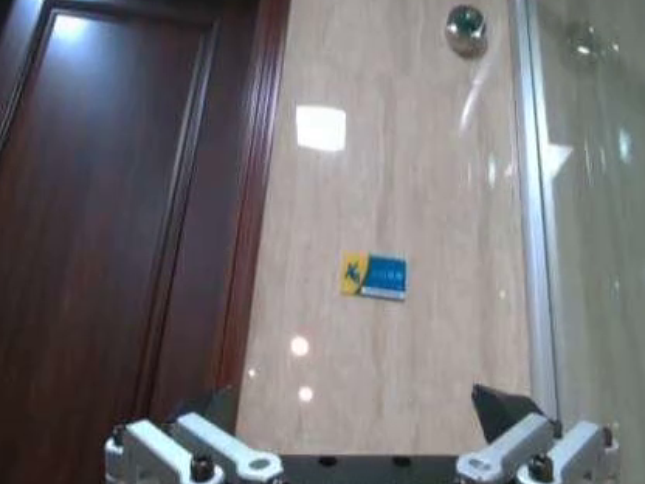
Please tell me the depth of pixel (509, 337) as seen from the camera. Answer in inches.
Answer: approximately 34.6 in
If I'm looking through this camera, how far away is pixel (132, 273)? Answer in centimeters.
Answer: approximately 101.2 cm
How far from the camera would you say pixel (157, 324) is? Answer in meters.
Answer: approximately 0.978 m
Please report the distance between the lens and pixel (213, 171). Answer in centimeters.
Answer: approximately 108.8 cm
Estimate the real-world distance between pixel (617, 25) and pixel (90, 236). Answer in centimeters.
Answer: approximately 102.2 cm
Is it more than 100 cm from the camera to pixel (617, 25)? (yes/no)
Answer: no
